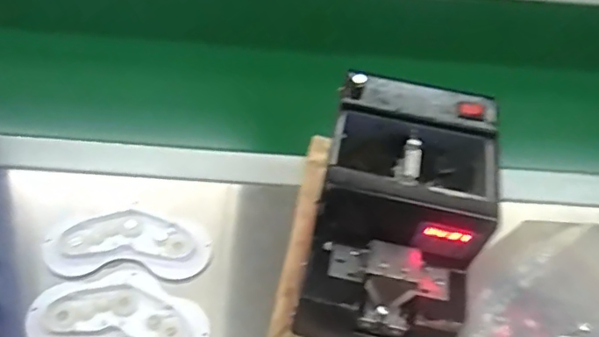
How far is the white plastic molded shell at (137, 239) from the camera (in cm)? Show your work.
Edge pixels: (41, 247), (212, 251)
True size ~ 15.8 cm
Apparent size = sqrt((212 - 41)**2 + (251 - 247)**2) = 171 px
Focal length ~ 550 px
Distance = focal length * true size / apparent size = 550 * 15.8 / 171 = 50.8 cm
